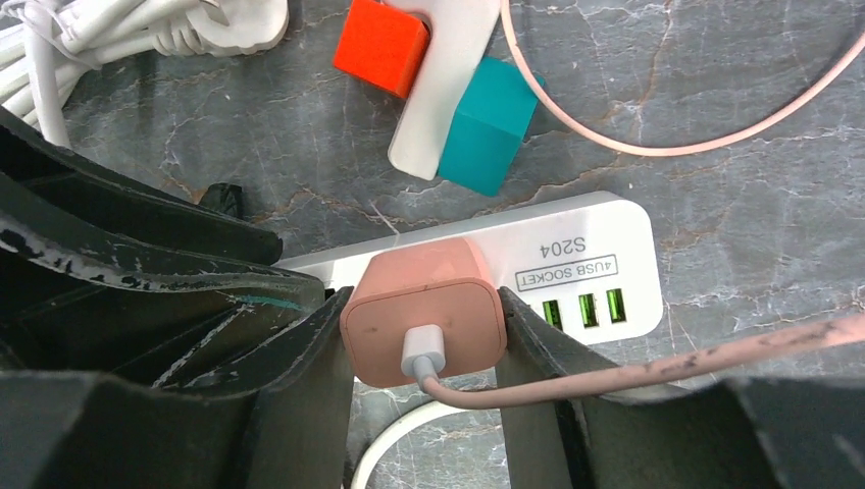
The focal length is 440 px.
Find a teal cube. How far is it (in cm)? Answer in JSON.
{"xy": [490, 122], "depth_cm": 15.2}
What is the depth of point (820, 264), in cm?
16.7
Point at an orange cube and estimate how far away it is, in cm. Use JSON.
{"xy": [380, 45], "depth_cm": 15.0}
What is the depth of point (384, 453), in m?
0.210
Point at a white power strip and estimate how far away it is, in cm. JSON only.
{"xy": [603, 255], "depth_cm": 14.7}
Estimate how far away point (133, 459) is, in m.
0.040
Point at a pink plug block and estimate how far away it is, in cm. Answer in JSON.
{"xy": [423, 311], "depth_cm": 11.3}
